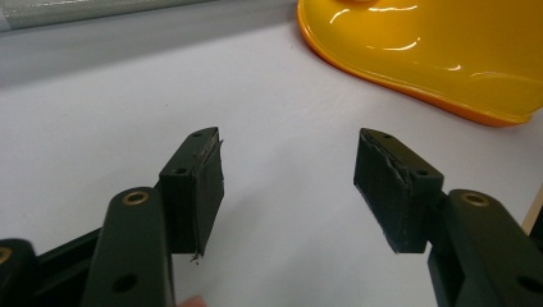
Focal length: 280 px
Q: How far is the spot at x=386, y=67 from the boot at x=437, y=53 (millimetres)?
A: Approximately 49 millimeters
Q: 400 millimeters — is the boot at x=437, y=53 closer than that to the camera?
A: Yes
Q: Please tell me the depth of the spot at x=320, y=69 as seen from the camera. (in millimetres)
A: Approximately 217 millimeters
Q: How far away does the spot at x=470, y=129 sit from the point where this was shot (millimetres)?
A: Approximately 227 millimeters
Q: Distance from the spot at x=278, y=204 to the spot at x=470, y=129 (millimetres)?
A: Approximately 187 millimeters
